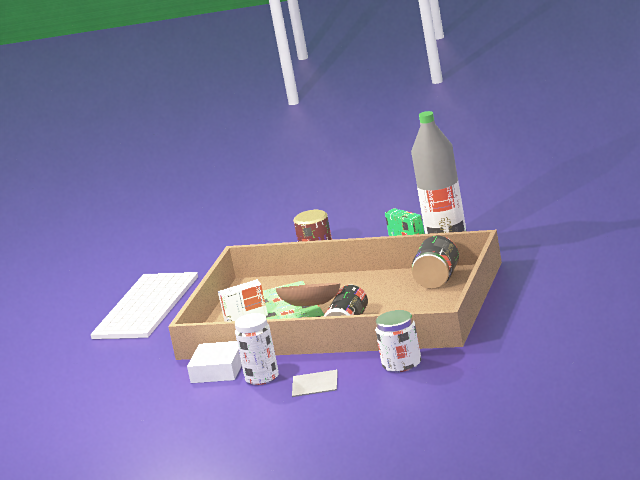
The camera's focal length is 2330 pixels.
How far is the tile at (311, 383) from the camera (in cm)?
460.6
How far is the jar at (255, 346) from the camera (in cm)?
459.3
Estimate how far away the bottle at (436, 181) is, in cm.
502.3
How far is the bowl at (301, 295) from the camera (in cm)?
478.5
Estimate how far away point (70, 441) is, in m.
4.455
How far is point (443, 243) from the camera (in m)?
4.825
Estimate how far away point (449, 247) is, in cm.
482.5
